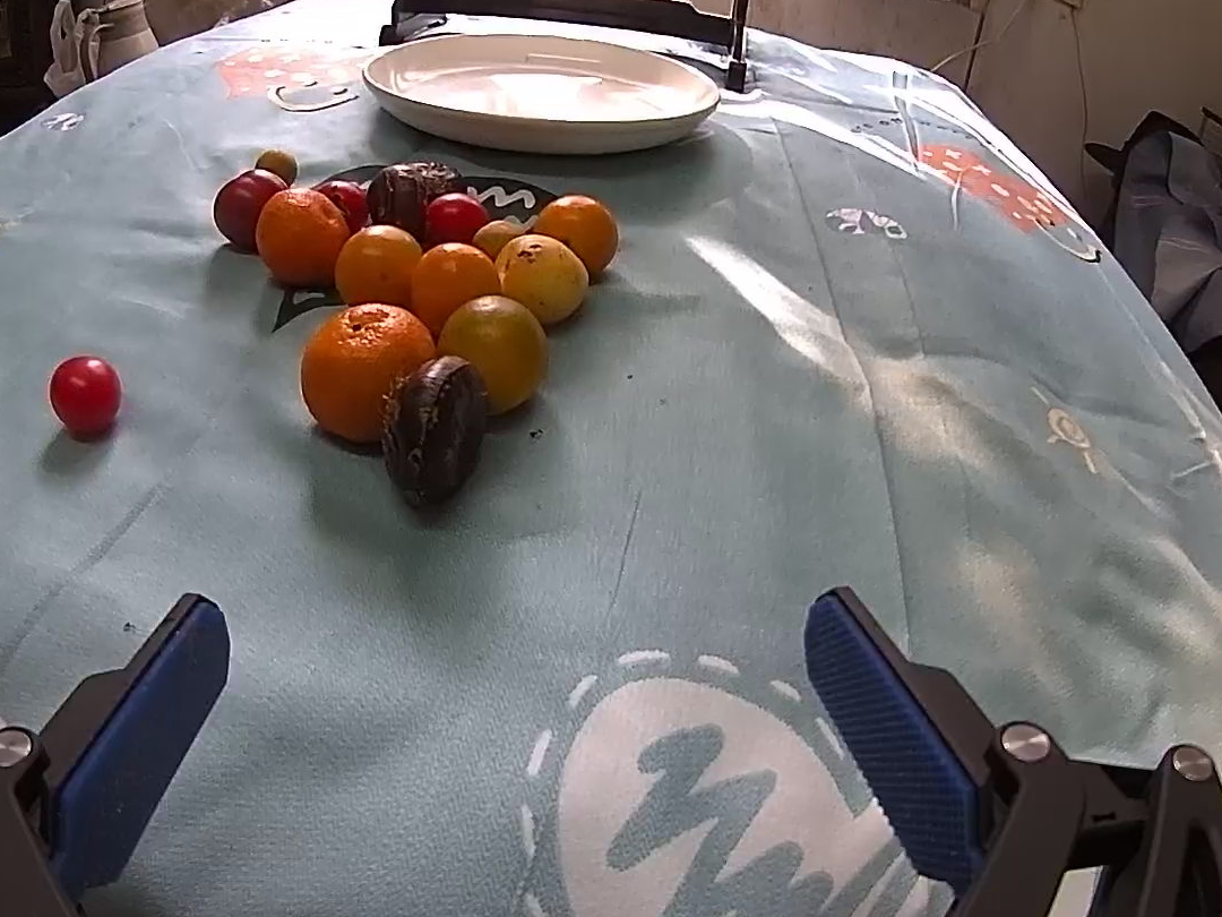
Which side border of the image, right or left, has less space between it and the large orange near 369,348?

Left.

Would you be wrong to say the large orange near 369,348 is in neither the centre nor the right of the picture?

No.

